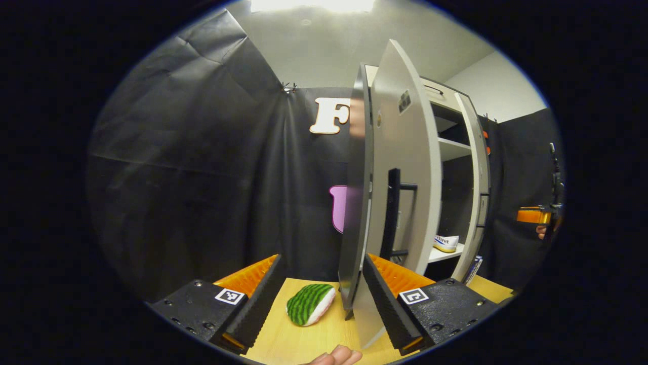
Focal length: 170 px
**Now find how far the spot at pixel [281, 73] is from the shoe cabinet at [450, 149].**
125.9 cm

**what is distance of the spot at pixel [395, 113] to the camera**
23.8 cm

**If I'm looking through this camera, how far away is the green striped soft toy?**
40.3 cm

**Check whether the spot at pixel [409, 279] lies at a greater depth than the spot at pixel [439, 246]. (yes/no)**
no

